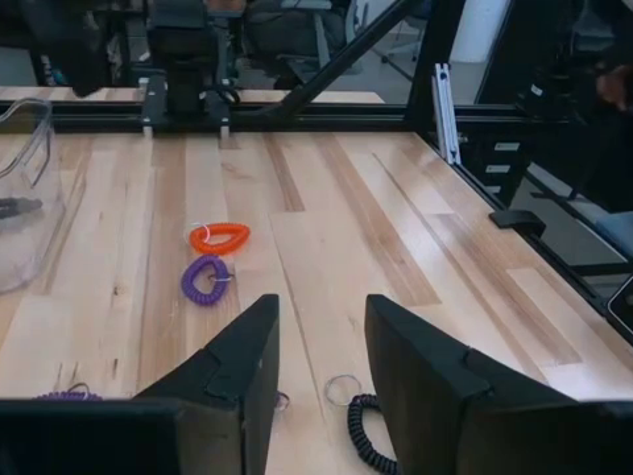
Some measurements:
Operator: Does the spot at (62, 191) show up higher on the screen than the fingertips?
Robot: Yes
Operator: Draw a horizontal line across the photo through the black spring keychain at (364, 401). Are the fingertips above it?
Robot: Yes
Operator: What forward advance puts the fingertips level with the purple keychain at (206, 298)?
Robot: Roughly 225 millimeters
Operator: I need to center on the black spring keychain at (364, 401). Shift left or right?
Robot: Right
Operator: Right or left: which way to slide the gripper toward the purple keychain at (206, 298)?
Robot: Left
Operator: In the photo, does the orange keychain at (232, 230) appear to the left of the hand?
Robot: Yes
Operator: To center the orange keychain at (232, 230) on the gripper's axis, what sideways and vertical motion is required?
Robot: Left by 66 millimeters, down by 84 millimeters
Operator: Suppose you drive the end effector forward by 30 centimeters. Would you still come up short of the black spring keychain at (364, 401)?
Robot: No
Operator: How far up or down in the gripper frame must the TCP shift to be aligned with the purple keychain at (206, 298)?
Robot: Down by 113 millimeters
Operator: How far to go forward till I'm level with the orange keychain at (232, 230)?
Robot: Roughly 319 millimeters
